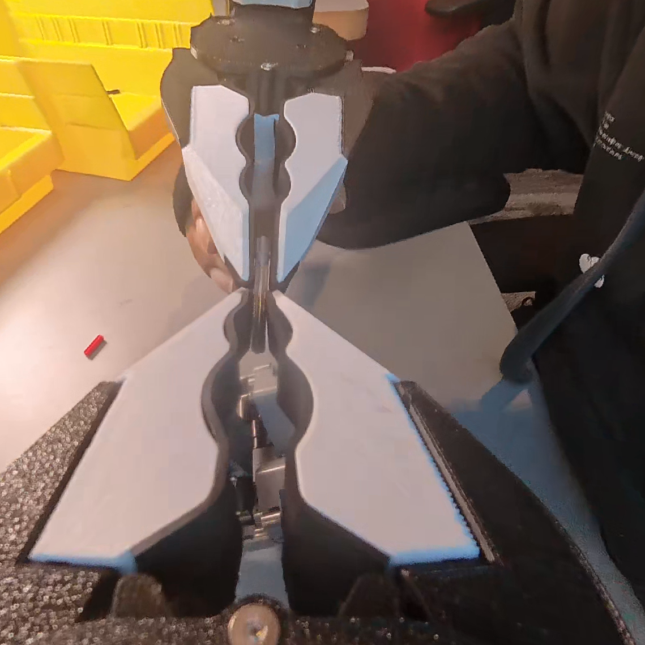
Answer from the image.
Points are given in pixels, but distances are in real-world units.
Prompt: How far would I have to move to get from pixel (x=188, y=358) to pixel (x=9, y=421) in a straight line? A rough figure will do.
Response: Roughly 20 cm in a straight line.

Prompt: How far would I have to move to get from pixel (x=300, y=212) to pixel (x=43, y=322) in a straight line? A rough figure will do.
Response: Roughly 22 cm in a straight line.

Prompt: How far would I have to move to get from pixel (x=448, y=229) to pixel (x=136, y=6) in a straight line? A rough figure will do.
Response: Roughly 42 cm in a straight line.

Prompt: Please tell me the depth of pixel (x=485, y=279) as seen from the camera. A rough figure will do.
Response: 33 cm from the camera.

Prompt: please estimate depth for pixel (x=43, y=322)
A rough figure will do.
Response: Its depth is about 28 cm.

